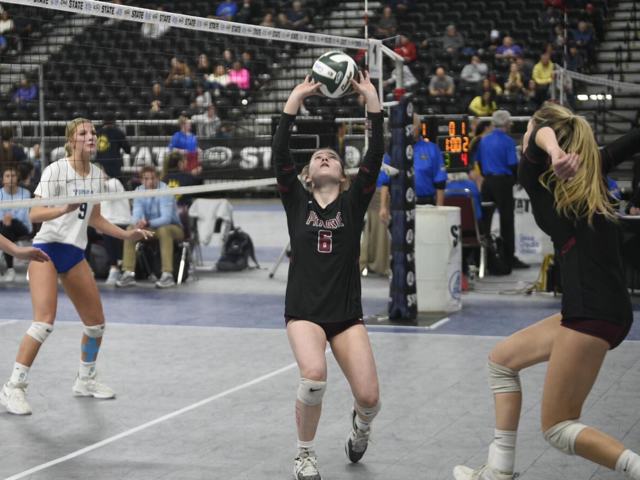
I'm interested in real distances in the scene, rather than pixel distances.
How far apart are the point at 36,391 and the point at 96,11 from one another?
272cm

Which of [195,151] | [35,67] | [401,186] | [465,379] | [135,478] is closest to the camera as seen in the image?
[135,478]

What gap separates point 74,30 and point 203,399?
18900 millimetres

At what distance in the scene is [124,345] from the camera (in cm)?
835

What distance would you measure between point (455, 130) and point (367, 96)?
706cm

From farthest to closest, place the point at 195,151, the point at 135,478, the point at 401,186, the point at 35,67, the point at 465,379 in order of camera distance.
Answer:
the point at 35,67 > the point at 195,151 > the point at 401,186 > the point at 465,379 > the point at 135,478

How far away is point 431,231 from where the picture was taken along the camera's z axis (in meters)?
9.50

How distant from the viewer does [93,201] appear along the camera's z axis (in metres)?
6.03

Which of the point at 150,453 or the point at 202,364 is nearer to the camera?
the point at 150,453

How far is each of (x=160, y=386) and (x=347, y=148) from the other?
5.10m

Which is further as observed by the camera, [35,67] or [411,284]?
[35,67]

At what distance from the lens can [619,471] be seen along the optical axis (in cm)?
374

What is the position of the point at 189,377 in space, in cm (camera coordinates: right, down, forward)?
(-100, 105, 710)

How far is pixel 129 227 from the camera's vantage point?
12543 millimetres

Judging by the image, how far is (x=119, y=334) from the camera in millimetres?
8849

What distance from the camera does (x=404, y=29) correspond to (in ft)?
77.3

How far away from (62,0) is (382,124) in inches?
93.3

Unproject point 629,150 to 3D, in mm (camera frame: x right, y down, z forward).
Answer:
(1345, -388, 4049)

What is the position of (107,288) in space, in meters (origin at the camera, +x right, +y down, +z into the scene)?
(-2.71, 0.63, 11.91)

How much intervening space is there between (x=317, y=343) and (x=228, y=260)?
8.87 meters

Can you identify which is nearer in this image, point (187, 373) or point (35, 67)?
point (187, 373)

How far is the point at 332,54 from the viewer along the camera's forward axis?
19.5ft

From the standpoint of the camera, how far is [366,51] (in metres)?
8.67
